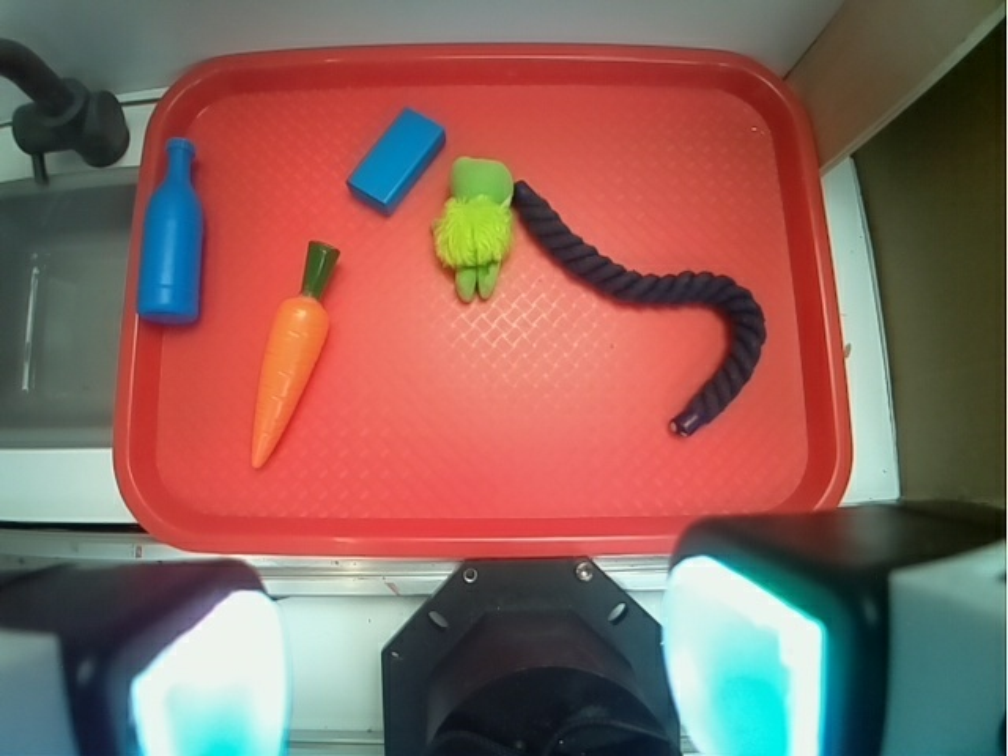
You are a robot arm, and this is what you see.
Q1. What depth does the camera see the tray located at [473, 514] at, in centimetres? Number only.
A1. 29.9

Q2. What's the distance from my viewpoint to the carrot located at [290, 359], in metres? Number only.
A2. 0.289

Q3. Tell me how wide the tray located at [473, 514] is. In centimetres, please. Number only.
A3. 41.9

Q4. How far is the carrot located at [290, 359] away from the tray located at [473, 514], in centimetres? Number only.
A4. 13.5

